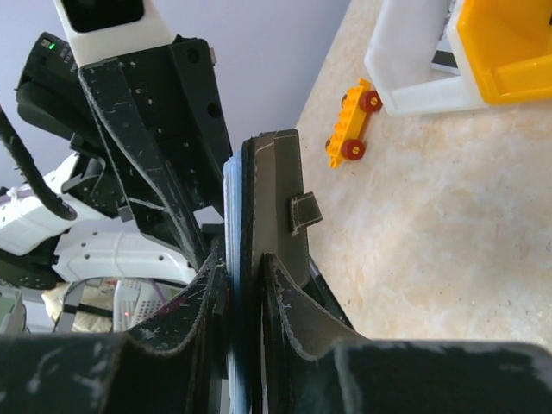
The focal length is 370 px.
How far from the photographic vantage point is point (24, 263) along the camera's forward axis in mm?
452

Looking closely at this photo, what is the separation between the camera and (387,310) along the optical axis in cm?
37.3

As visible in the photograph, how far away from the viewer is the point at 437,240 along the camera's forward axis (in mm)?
342

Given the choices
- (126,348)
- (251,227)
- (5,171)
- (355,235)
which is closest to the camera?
(126,348)

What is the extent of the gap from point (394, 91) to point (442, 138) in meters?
0.066

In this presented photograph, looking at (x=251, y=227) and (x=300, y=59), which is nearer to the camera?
(x=251, y=227)

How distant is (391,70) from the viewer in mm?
388

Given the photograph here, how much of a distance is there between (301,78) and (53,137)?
0.487 meters

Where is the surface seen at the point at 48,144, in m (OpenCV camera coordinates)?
(-0.431, -0.119, 0.680)

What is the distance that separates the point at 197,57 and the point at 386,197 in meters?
0.282

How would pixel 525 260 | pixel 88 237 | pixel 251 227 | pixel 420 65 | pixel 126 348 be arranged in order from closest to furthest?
pixel 126 348 < pixel 251 227 < pixel 525 260 < pixel 420 65 < pixel 88 237

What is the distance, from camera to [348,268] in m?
0.450

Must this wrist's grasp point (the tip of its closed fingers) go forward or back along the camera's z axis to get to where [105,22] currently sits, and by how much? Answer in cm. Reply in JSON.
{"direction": "forward", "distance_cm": 4.4}

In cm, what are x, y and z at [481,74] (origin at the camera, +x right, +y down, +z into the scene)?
(15.1, -9.8, 28.2)

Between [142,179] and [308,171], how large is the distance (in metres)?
0.434

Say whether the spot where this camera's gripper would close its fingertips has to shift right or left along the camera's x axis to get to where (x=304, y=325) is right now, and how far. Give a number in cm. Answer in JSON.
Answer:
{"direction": "right", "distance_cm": 1.8}

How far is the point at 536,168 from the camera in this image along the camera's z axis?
0.914ft

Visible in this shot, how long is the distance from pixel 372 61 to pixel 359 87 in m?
0.104

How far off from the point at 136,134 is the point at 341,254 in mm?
336

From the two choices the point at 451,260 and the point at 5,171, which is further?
the point at 5,171

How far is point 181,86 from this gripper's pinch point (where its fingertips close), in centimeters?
10.9

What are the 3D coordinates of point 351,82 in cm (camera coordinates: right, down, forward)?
(11.2, -18.7, 56.6)

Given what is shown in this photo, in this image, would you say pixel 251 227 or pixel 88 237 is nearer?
pixel 251 227

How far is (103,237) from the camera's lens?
0.489 m

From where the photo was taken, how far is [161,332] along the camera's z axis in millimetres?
72

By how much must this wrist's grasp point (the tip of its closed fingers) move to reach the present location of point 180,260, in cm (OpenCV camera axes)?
(-11.1, 4.8, 32.6)

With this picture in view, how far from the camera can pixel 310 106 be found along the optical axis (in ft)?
2.244
